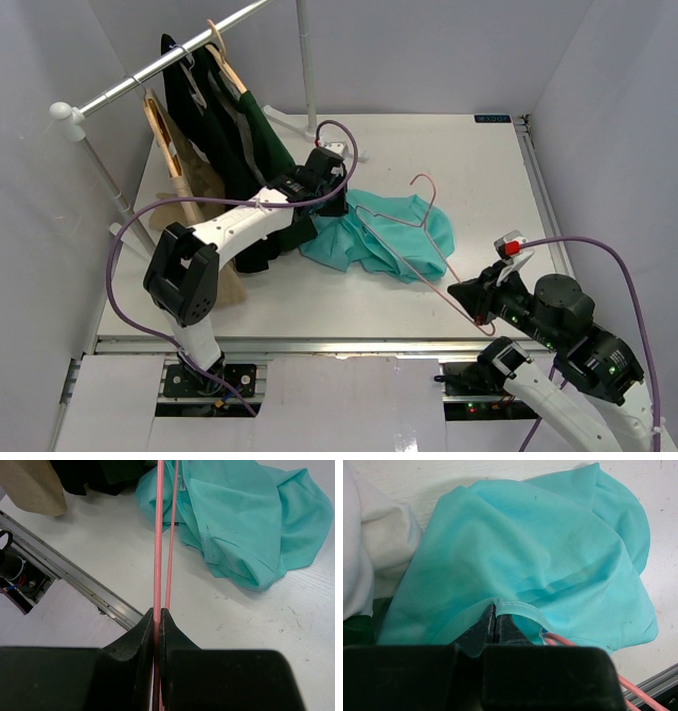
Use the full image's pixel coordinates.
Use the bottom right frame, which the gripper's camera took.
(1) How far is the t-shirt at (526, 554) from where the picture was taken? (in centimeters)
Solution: around 20.8 cm
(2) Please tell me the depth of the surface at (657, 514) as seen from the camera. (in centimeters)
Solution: around 32.6 cm
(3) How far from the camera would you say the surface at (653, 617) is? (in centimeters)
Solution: around 27.2 cm
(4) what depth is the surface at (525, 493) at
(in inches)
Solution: around 8.2 in
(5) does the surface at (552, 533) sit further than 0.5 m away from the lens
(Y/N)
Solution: N
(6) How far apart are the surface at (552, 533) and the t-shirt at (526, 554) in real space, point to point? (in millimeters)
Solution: around 45 mm
